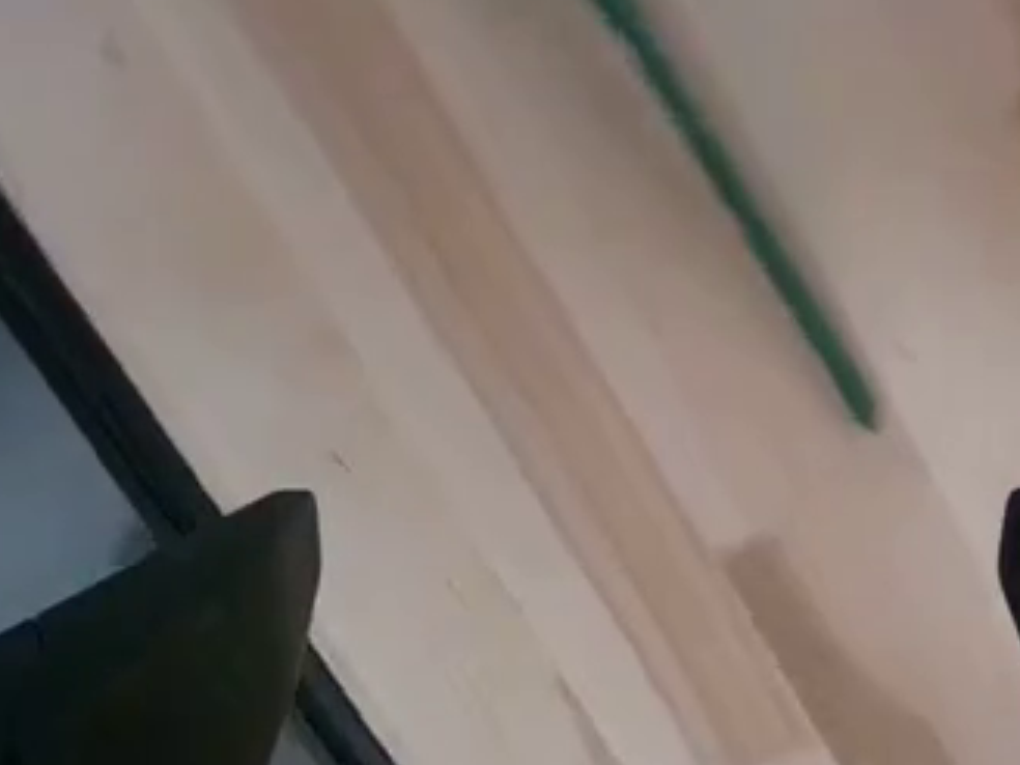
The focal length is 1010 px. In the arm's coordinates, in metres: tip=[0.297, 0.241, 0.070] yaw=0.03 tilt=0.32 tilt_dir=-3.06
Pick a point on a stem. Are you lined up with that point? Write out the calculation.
Stem: pixel (688, 132)
Spot straight below the gripper: (785, 328)
Error right in the picture: about -0.019 m
Error up in the picture: about 0.034 m
Picture right, in the arm's axes = (cos(yaw), sin(yaw)) = (cos(0.03), sin(0.03)) = (1.000, 0.030)
Picture up, in the arm's axes = (-sin(yaw), cos(yaw)) = (-0.030, 1.000)
Move = error right * picture right + error up * picture up = -0.019 * (1.000, 0.030) + 0.034 * (-0.030, 1.000) = (-0.020, 0.033) m
Target = tip + move = (0.297, 0.241) + (-0.020, 0.033) = (0.277, 0.274) m
Distance to move = sqrt((-0.020)^2 + 0.033^2) = 0.039 m
Lined up (within 0.02 m)? 0.039 >= 0.02, so no
